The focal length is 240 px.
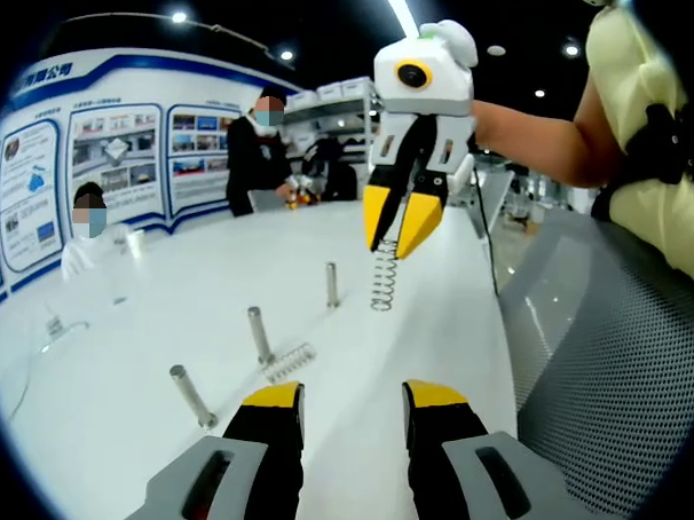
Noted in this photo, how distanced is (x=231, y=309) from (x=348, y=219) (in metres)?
0.726

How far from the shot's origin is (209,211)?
218.7 cm

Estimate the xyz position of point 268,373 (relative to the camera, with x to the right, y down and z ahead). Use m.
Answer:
(-0.072, 0.103, 0.195)

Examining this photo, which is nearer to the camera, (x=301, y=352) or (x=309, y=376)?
(x=309, y=376)

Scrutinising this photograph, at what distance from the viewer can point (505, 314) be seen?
0.281m

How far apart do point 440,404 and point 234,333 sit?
0.244 metres

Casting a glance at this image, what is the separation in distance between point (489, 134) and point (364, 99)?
2.219 metres

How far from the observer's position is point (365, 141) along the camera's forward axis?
2.135 metres

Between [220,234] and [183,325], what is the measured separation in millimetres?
627

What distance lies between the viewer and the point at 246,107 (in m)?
2.295

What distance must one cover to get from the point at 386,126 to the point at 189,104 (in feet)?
8.401

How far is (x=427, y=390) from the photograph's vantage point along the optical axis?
0.293ft

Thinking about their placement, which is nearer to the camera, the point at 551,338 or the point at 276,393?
the point at 276,393

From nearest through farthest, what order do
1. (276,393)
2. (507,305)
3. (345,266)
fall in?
(276,393)
(507,305)
(345,266)

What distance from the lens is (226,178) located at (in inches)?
90.82

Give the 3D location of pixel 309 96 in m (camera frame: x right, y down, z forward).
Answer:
(-0.395, -1.745, 2.148)

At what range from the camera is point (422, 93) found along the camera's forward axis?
14.8 cm

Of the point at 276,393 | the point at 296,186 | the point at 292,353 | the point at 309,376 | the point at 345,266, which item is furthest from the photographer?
the point at 296,186

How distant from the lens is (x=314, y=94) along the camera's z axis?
2166mm

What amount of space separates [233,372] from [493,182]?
1393 millimetres

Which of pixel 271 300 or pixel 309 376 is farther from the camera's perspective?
pixel 271 300

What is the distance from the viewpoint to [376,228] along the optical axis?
17.0 cm

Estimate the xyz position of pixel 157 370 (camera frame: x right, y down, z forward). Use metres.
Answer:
(-0.199, 0.113, 0.176)
